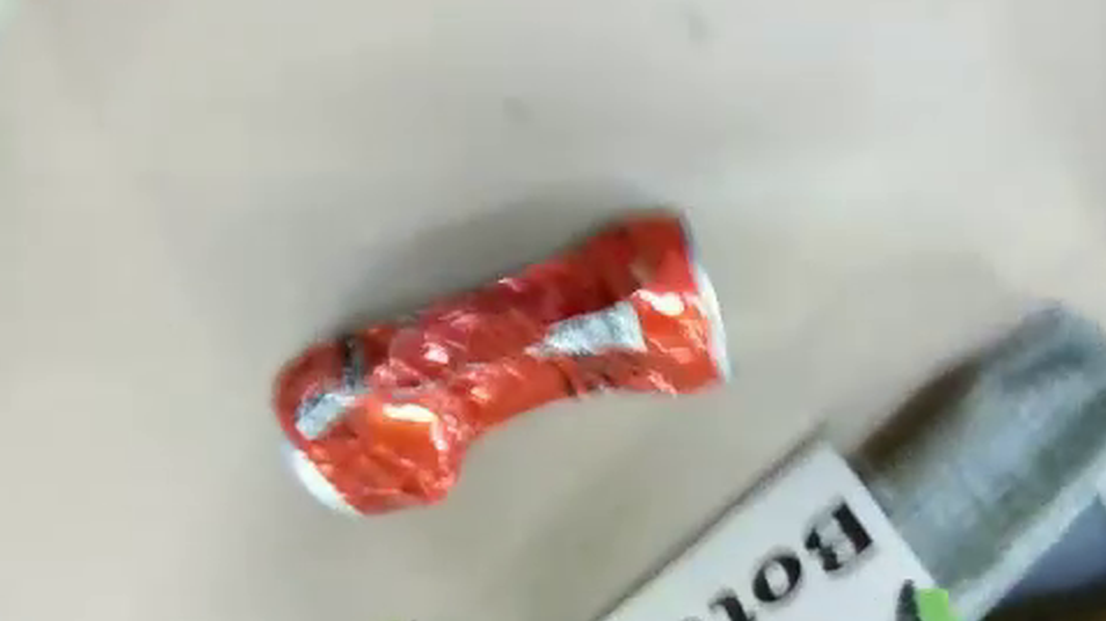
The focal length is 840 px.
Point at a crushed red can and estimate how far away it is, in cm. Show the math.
Position in the image: (504, 360)
Edges: (292, 457), (708, 286)
Apparent size = √((708 − 292)² + (457 − 286)²) = 450 px
True size ≈ 11.9 cm
Depth = focal length × true size ÷ apparent size = 840 × 11.9 ÷ 450 = 22.2 cm
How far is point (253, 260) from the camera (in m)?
0.26
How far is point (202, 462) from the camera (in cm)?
28.3
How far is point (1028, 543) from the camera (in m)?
0.18
